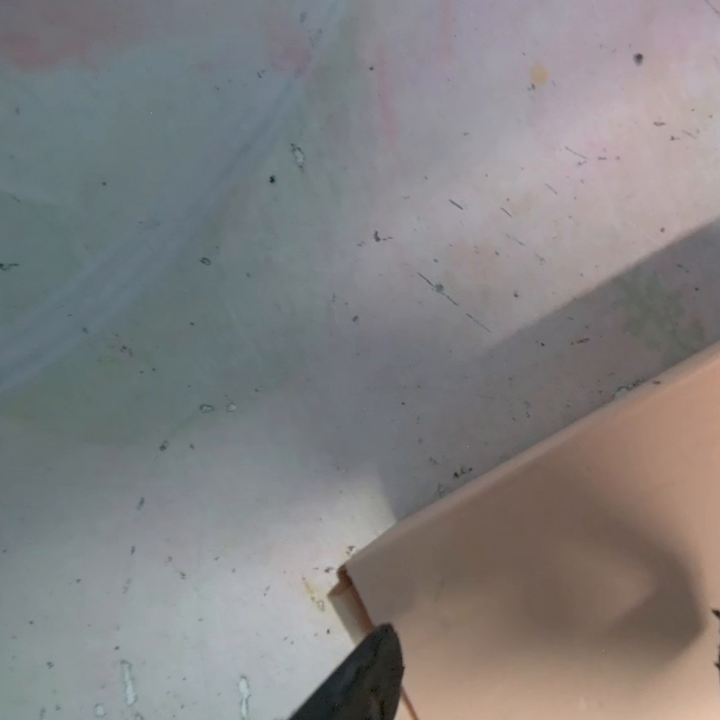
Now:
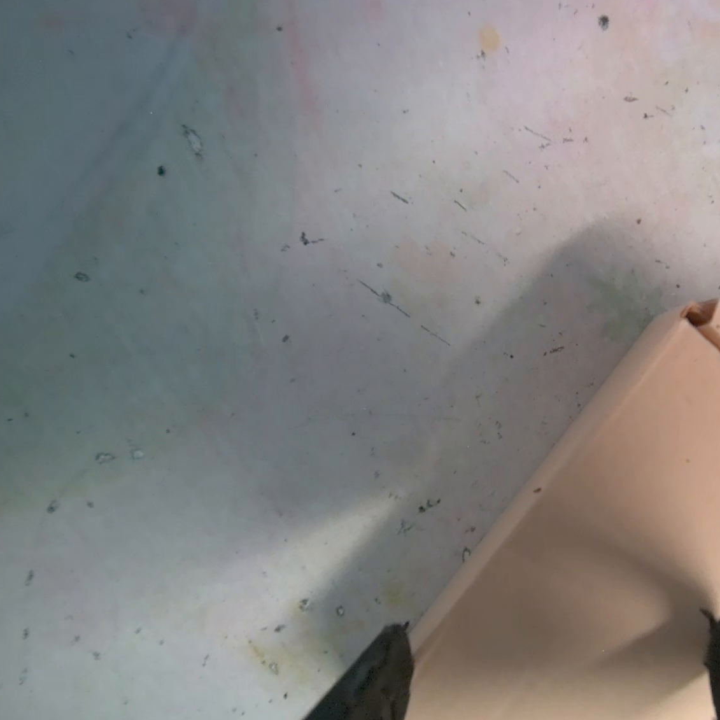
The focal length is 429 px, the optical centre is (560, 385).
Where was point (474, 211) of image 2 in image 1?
[517, 217]
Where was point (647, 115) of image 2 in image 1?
[673, 137]
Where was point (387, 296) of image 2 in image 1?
[440, 287]
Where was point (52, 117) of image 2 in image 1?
[199, 136]
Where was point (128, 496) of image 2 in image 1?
[221, 442]
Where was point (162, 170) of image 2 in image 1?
[272, 179]
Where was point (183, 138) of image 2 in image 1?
[290, 154]
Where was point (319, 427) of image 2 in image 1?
[376, 396]
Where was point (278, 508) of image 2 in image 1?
[337, 463]
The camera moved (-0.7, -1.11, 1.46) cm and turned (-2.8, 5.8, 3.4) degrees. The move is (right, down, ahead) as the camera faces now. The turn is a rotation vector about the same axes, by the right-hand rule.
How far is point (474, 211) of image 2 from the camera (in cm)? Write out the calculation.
Match in image 1: (517, 217)
Lens distortion: small, but non-square pixels can throw off triangulation
Depth ≈ 12.2 cm
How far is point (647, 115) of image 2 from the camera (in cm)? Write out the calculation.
Match in image 1: (673, 137)
Lens distortion: small, but non-square pixels can throw off triangulation
Depth ≈ 12.2 cm
